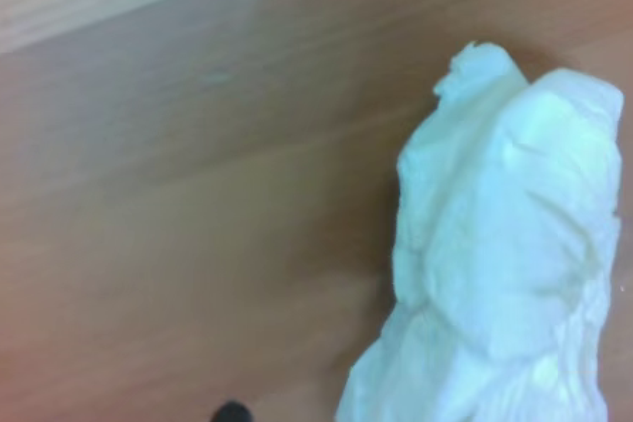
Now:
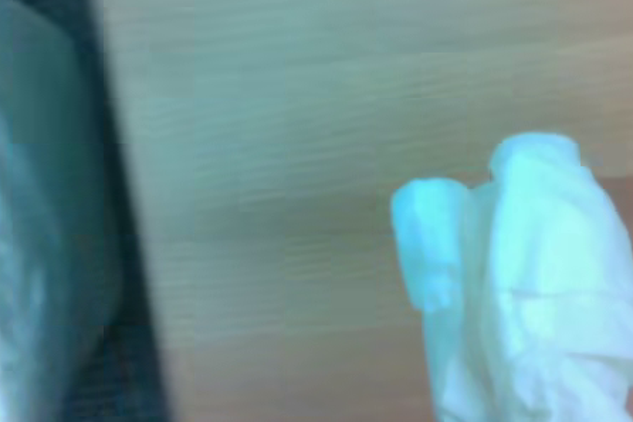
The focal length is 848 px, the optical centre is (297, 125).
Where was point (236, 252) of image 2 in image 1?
out of view
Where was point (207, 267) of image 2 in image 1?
out of view
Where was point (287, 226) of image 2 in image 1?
out of view
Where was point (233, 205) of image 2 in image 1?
out of view
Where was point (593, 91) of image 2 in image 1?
out of view
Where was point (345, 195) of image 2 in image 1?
out of view
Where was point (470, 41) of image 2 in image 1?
out of view
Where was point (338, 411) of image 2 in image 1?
out of view
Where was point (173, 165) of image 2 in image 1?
out of view
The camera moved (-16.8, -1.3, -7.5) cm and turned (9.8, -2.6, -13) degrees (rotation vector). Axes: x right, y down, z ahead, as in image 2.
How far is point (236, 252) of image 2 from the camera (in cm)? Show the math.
Match in image 1: out of view, so can't triangulate
Estimated depth: about 24.2 cm
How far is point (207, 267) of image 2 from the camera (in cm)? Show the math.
Match in image 1: out of view, so can't triangulate
Estimated depth: about 24.2 cm
